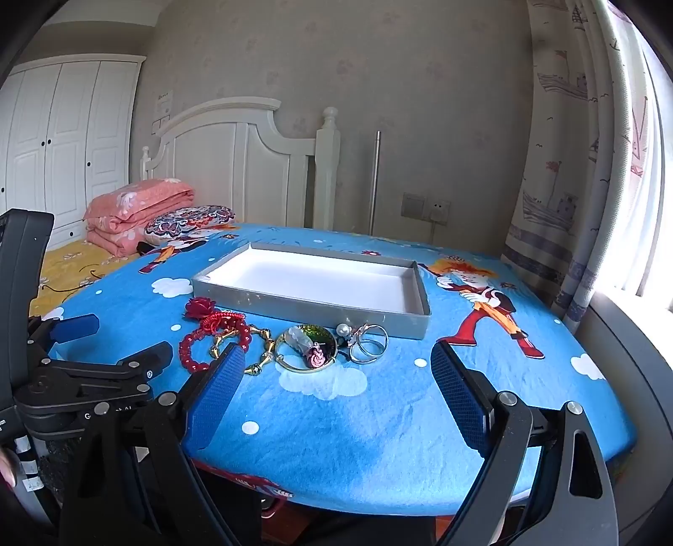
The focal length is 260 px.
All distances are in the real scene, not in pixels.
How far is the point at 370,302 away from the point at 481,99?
87.3 centimetres

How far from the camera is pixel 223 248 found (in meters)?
0.501

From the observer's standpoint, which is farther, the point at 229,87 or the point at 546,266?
the point at 229,87

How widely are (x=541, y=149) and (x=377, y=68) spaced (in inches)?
26.59

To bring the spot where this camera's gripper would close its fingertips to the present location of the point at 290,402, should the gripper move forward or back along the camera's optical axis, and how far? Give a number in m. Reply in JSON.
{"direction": "forward", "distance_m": 0.056}

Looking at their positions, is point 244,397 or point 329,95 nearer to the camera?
point 244,397

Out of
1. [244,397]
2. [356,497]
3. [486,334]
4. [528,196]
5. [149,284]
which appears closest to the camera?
[356,497]

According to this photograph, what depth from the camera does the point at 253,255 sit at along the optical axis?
0.436m

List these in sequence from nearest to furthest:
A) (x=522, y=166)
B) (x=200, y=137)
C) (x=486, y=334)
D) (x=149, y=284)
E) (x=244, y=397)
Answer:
(x=244, y=397), (x=486, y=334), (x=149, y=284), (x=522, y=166), (x=200, y=137)

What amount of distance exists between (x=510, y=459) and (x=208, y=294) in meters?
0.327

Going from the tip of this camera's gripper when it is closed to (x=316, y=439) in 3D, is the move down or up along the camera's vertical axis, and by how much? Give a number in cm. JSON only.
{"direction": "down", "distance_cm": 7.7}

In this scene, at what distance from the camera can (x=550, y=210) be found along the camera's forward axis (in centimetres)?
44.8

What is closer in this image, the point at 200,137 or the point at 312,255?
the point at 312,255

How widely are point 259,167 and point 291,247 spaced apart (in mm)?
776

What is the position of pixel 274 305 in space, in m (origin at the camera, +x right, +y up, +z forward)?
(-0.071, -0.031, 0.281)

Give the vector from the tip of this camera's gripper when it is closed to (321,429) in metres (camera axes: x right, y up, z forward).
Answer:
(-0.014, -0.073, 0.036)

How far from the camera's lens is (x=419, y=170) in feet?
2.767

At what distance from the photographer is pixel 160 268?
1.292 feet

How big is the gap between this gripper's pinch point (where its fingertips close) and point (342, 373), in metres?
0.104

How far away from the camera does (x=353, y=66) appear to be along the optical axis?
77.3 cm

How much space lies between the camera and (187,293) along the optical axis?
323mm

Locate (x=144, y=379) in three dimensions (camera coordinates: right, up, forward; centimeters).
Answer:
(-10.3, -5.4, 10.1)

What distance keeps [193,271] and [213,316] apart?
18.3cm

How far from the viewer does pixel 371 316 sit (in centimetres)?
26.6

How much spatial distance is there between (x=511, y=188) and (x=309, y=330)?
87.6 cm

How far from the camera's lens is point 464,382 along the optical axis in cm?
8.0

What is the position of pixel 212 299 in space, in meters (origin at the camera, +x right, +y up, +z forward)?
(-0.157, -0.027, 0.297)
